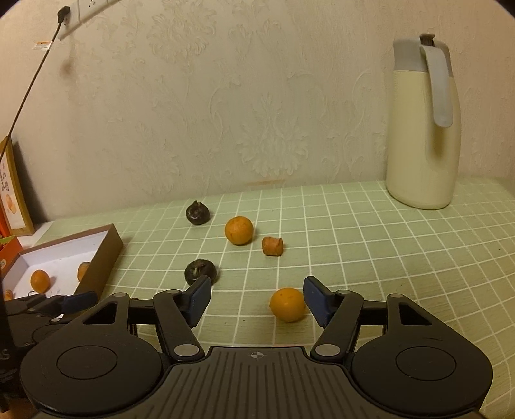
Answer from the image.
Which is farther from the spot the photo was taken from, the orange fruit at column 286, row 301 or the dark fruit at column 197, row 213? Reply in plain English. It's the dark fruit.
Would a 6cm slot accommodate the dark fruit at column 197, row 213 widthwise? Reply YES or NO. YES.
